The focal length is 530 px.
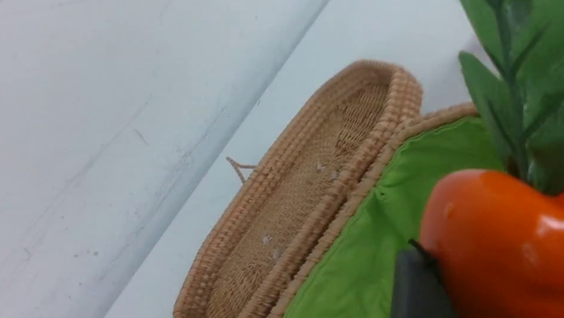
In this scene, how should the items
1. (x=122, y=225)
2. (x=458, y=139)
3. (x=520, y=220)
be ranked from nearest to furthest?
1. (x=520, y=220)
2. (x=458, y=139)
3. (x=122, y=225)

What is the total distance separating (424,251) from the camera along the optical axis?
109mm

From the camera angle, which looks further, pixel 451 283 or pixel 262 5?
pixel 262 5

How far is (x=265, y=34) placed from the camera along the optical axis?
595 mm

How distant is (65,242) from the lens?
58.3cm

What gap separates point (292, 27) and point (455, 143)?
360mm

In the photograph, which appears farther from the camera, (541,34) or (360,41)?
(360,41)

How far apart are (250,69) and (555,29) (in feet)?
1.731

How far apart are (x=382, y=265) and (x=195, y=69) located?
32.8cm

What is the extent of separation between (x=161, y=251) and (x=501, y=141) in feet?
1.779

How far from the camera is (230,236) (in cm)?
49.8

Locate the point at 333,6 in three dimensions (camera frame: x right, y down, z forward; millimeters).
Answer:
(60, -177, 619)

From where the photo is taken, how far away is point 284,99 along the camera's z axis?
59.8 cm

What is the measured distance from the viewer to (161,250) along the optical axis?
60.5 centimetres

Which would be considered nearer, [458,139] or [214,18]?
[458,139]

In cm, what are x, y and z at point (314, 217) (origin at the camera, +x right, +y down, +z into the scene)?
(2.0, 3.7, 33.7)

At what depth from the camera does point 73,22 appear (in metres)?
0.493

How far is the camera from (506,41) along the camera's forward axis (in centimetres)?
9.6

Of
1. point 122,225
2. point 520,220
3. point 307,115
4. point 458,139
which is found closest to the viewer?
point 520,220

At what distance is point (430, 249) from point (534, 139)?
0.092 ft

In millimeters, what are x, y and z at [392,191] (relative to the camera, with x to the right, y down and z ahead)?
(64, 19, 307)

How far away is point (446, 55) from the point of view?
483 mm

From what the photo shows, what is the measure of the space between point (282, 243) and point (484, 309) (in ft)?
1.156
